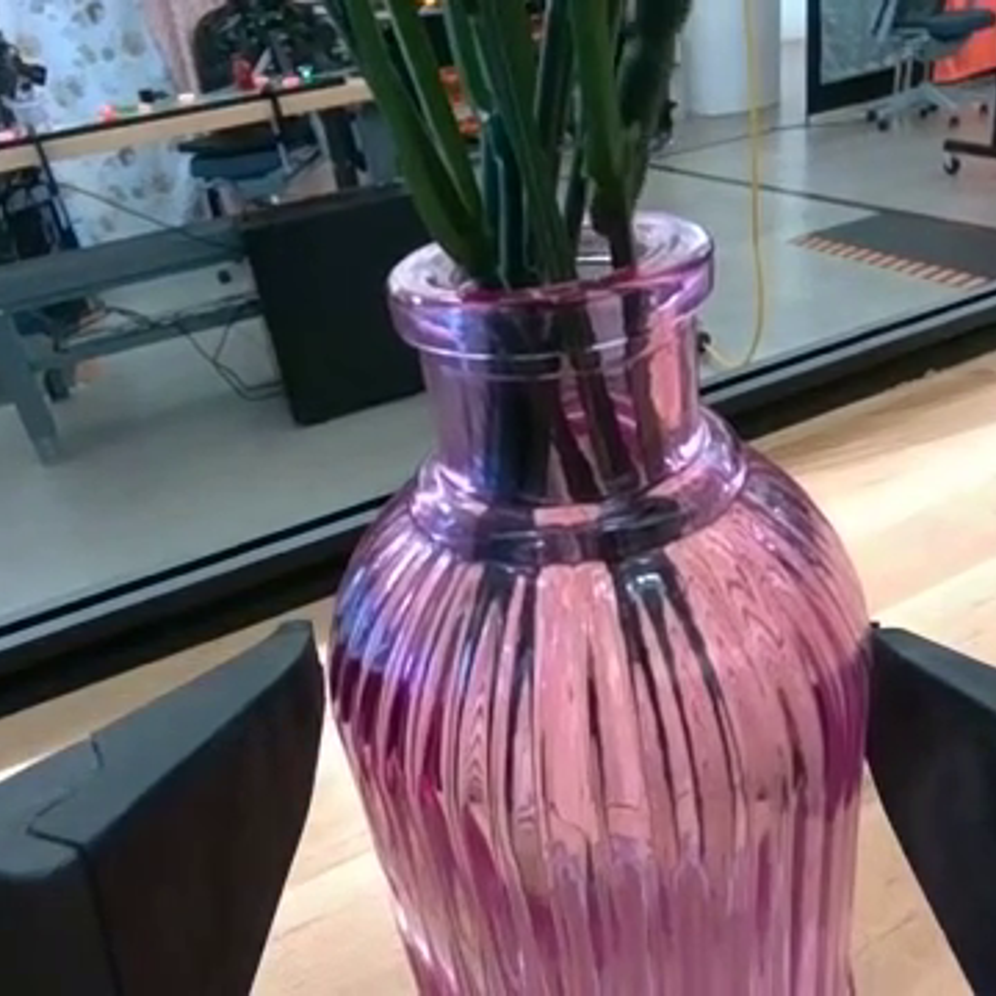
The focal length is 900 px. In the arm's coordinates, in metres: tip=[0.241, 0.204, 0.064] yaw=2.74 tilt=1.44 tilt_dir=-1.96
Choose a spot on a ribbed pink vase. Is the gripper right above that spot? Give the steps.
Ribbed pink vase: pixel (585, 690)
Going straight down, the gripper lands at: (594, 663)
Gap right in the image ≈ -0.002 m
Gap up in the image ≈ -0.020 m
Image right, in the arm's axes = (cos(yaw), sin(yaw)) = (cos(2.74), sin(2.74)) = (-0.920, 0.391)
Image up, in the arm's axes = (-sin(yaw), cos(yaw)) = (-0.391, -0.920)
Move = gap right · image right + gap up · image up = -0.002 · (-0.920, 0.391) + (-0.020) · (-0.391, -0.920) = (0.010, 0.018) m
New position = tip + move = (0.241, 0.204) + (0.010, 0.018) = (0.251, 0.222) m
Length of the move = √(0.010² + 0.018²) = 0.021 m
Lined up (within 0.02 m)? 0.021 ≥ 0.02, so no
